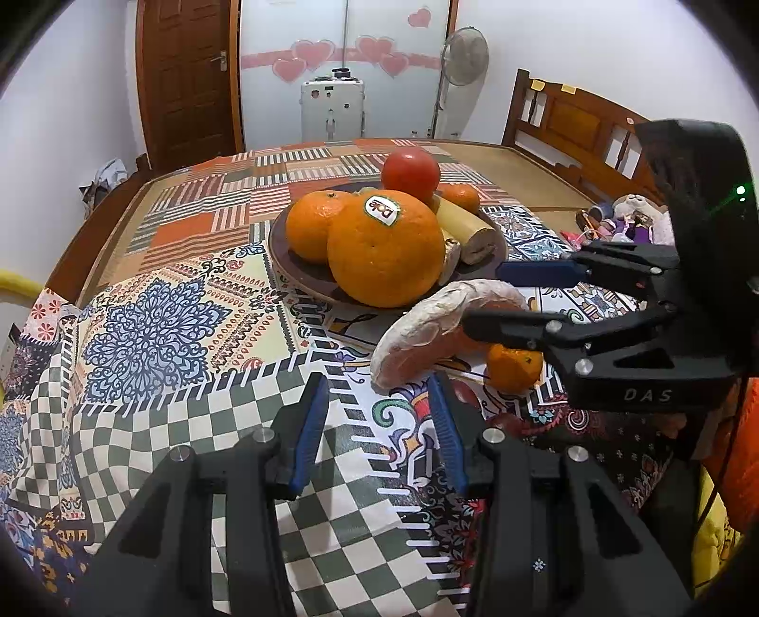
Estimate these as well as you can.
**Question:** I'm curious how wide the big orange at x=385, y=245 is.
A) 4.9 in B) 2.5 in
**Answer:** B

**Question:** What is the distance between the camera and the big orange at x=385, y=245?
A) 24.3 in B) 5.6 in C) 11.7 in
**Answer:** B

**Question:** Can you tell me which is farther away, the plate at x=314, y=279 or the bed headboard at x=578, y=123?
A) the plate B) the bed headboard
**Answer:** B

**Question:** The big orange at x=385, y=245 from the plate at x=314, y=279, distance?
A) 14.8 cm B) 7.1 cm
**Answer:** B

